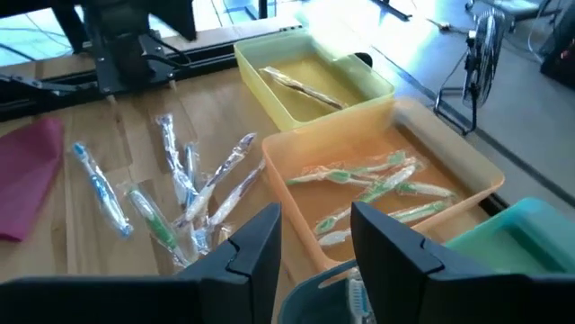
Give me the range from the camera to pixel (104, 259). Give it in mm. approximately 326 mm
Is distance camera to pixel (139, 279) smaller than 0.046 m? yes
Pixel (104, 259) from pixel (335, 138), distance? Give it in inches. approximately 13.1 in
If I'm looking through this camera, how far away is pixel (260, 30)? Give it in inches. approximately 26.9 in
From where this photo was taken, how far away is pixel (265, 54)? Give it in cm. approximately 58.1 cm
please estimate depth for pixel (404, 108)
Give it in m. approximately 0.460 m
